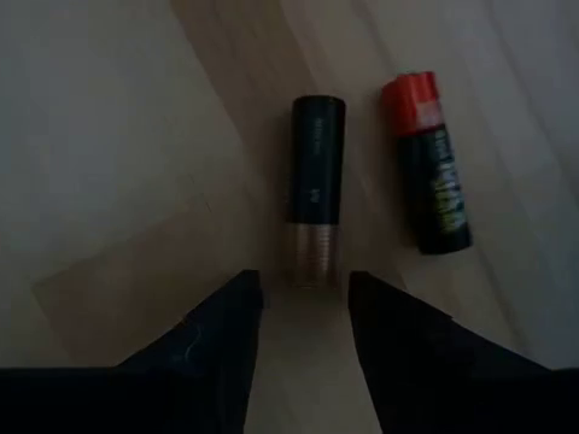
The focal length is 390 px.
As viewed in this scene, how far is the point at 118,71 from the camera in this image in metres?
0.10

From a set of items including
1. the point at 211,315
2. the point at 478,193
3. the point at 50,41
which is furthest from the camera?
the point at 478,193

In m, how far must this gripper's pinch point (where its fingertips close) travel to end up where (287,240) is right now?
0.01

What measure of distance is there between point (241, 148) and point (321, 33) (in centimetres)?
4.0

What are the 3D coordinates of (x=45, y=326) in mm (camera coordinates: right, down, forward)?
(-63, 28, 96)

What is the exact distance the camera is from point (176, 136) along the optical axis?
102mm

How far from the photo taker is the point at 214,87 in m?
0.10

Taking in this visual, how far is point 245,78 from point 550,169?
0.10m

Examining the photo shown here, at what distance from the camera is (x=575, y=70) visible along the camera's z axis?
5.06 inches

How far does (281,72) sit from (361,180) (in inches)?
1.47

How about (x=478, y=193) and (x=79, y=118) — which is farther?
(x=478, y=193)

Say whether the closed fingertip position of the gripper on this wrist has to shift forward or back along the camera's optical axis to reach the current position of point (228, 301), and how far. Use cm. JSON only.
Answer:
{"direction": "back", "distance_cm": 2.9}

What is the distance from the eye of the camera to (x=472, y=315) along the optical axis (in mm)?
123

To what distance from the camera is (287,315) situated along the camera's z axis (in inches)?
4.34

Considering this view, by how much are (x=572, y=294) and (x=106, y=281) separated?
5.61 inches

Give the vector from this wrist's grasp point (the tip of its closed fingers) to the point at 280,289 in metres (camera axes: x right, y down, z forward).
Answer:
(-0.006, 0.001, 0.000)

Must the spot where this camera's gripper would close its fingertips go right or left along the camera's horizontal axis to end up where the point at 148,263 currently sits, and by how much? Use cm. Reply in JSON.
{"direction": "left", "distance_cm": 4.1}

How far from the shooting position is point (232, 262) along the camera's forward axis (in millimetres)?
106

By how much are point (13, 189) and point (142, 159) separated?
3.3 cm

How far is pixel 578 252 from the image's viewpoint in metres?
0.13

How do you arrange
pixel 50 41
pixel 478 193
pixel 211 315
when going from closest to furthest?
pixel 211 315 < pixel 50 41 < pixel 478 193

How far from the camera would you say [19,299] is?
0.10m

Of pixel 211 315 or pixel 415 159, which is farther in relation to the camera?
pixel 415 159

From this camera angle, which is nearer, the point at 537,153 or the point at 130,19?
the point at 130,19

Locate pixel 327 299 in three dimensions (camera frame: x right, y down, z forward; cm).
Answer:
(1.1, 2.4, 11.3)

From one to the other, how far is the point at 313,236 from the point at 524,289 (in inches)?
2.94

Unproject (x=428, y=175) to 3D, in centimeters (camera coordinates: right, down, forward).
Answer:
(3.7, -1.1, 10.7)
